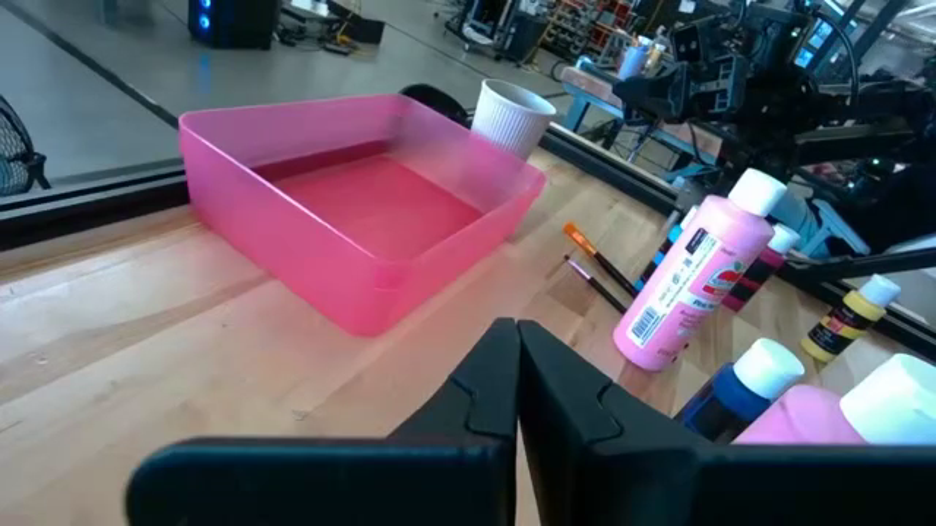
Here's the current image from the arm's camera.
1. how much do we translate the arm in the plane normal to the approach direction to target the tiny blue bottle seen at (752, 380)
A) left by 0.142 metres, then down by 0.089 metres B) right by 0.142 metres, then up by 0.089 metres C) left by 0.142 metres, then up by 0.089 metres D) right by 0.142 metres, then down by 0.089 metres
D
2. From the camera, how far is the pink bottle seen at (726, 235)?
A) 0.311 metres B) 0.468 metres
A
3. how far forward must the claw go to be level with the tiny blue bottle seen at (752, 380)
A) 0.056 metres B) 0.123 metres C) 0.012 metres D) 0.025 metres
B
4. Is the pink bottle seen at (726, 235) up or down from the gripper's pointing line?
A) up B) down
B
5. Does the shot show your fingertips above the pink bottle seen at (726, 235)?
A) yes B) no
B
